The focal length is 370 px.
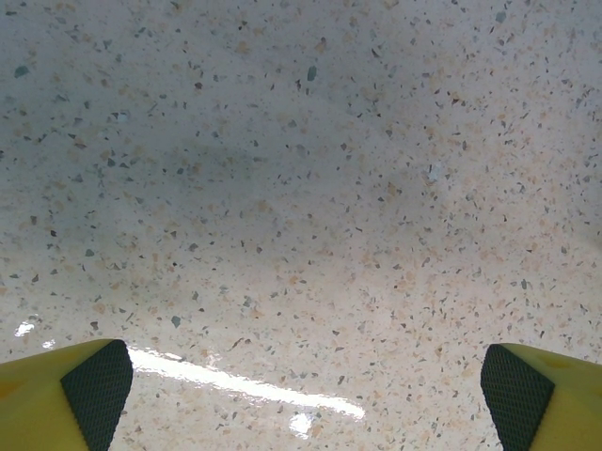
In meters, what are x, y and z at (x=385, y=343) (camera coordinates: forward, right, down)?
(0.158, 0.036, 0.051)

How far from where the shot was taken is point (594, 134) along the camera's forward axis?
0.169 meters

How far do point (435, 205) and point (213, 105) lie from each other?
0.321ft

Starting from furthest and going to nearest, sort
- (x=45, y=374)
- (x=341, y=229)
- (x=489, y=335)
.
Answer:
1. (x=489, y=335)
2. (x=341, y=229)
3. (x=45, y=374)

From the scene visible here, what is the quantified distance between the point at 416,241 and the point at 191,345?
0.328 feet

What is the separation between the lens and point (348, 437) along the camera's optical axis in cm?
16.1

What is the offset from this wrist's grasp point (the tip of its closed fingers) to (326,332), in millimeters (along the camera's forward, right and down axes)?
(58, 9, 10)

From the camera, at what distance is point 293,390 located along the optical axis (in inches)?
5.96

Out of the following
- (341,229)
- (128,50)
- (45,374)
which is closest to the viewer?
(45,374)

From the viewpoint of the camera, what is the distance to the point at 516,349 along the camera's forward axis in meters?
0.082

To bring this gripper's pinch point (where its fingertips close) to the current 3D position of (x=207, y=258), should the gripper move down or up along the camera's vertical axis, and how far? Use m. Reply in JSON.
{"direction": "up", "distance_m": 0.022}

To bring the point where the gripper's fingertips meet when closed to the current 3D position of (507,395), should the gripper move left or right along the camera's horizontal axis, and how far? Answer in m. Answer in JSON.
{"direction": "right", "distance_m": 0.046}

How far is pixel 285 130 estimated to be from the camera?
13.7 centimetres

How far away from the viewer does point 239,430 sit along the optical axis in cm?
14.8

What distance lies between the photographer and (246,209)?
137mm

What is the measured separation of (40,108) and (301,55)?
0.294 feet

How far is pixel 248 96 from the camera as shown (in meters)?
0.132

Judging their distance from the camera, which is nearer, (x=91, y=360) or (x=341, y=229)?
(x=91, y=360)

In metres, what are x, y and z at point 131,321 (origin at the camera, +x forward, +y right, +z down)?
(0.133, -0.062, 0.035)

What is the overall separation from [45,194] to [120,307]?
46mm

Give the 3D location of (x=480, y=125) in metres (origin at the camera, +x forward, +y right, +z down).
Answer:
(0.155, 0.076, -0.042)

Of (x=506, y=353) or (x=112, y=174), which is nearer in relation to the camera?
(x=506, y=353)

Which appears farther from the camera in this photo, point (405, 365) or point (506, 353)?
point (405, 365)

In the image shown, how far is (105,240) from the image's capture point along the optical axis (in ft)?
0.418

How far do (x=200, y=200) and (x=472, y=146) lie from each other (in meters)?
0.115

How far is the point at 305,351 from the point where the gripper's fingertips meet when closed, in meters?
0.060

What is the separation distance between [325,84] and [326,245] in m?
0.062
